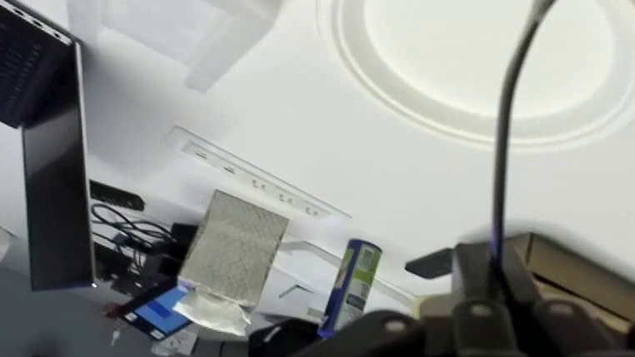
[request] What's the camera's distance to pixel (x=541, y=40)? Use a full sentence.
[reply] Measured from the camera, pixel (x=541, y=40) is 37.7 cm away.
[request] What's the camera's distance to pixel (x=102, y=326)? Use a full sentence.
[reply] Measured from the camera, pixel (x=102, y=326) is 277.1 cm away.
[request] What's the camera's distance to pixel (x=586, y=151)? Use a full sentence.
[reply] Measured from the camera, pixel (x=586, y=151) is 46.4 cm away.
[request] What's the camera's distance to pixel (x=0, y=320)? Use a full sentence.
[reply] Measured from the camera, pixel (x=0, y=320) is 262.6 cm away.
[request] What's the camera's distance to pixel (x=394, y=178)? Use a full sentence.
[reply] Measured from the camera, pixel (x=394, y=178) is 62.9 cm away.
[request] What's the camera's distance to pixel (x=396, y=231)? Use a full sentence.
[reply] Measured from the camera, pixel (x=396, y=231) is 76.3 cm away.
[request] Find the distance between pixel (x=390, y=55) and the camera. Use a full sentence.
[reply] Pixel (x=390, y=55) appears at a camera distance of 44.7 cm.
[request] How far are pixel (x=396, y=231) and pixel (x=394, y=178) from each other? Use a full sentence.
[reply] The straight-line distance between pixel (x=396, y=231) and pixel (x=394, y=178) is 15.2 cm.
